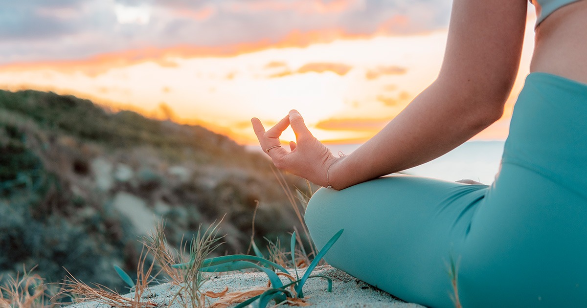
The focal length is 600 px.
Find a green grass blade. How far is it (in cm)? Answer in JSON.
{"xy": [230, 259], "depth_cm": 77.1}
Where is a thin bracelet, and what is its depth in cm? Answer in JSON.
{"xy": [329, 167], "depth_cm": 81.2}
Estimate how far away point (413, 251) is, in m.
0.684
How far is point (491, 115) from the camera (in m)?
0.687
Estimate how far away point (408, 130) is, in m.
0.697
